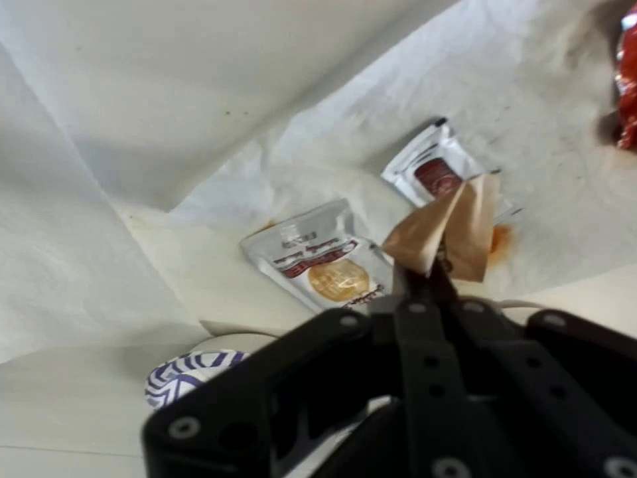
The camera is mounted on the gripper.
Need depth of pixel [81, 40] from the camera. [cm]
Maybe 19.4cm.
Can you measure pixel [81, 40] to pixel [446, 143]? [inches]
It's about 6.2in.
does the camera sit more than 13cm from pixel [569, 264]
yes
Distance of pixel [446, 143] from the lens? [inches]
Close to 8.8in.
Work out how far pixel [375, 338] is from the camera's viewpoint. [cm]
Close to 12.3cm.
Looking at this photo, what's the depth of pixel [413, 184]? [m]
0.236m from the camera.
